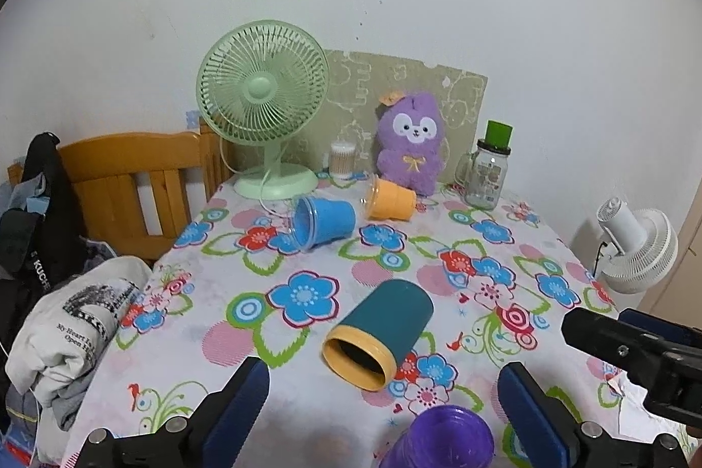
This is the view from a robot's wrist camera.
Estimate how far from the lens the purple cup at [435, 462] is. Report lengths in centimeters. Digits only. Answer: 14.4
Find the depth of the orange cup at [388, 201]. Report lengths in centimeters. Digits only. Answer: 48.9
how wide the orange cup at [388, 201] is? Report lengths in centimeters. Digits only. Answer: 8.1
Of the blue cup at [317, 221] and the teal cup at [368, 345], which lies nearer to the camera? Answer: teal cup
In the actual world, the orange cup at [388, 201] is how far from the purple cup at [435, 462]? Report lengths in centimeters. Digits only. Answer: 40.8
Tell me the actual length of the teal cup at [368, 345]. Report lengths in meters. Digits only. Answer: 0.112
